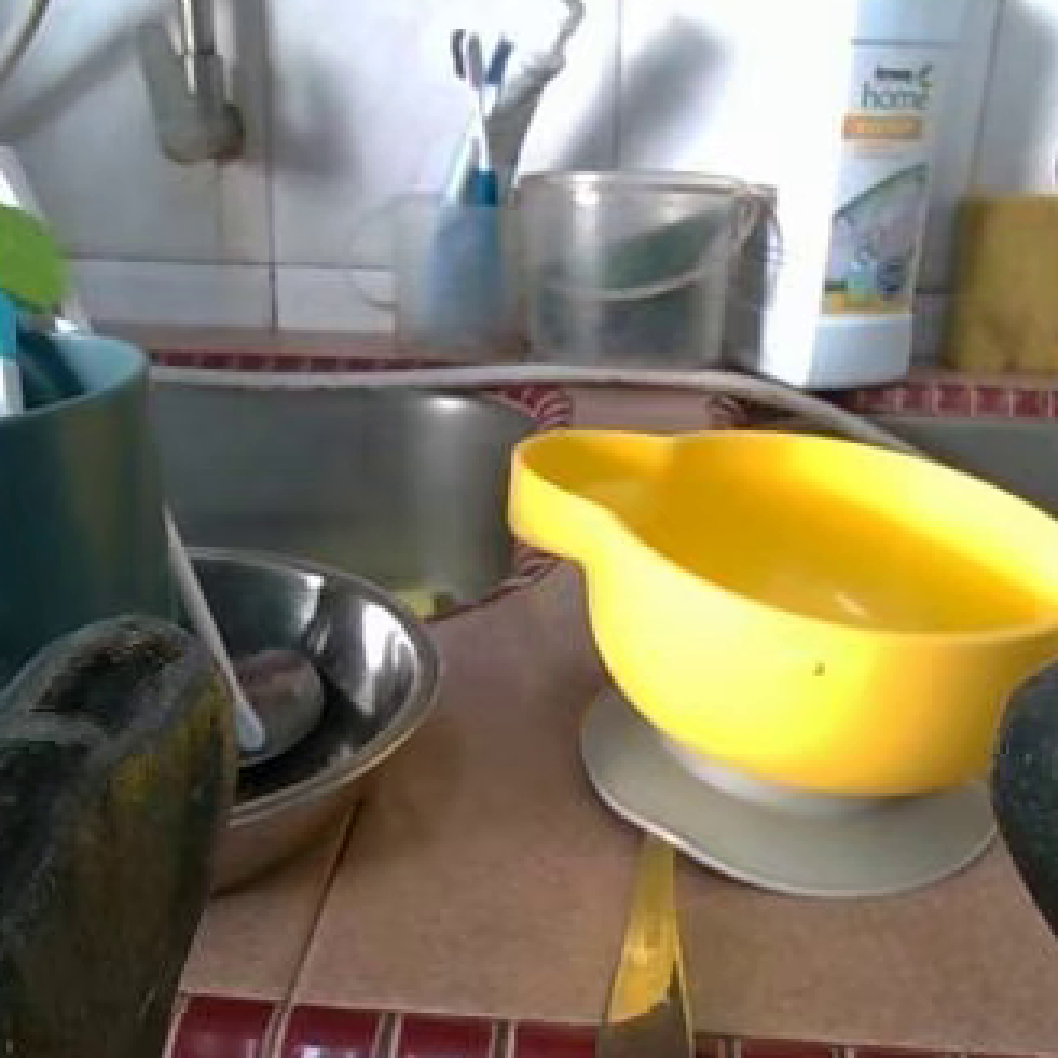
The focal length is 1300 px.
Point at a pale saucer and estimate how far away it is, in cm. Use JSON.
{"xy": [768, 810], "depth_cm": 27.3}
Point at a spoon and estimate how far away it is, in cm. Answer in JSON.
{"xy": [648, 1004], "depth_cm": 23.0}
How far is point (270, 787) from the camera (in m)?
0.29
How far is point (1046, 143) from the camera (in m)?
0.68
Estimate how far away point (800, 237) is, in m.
0.62
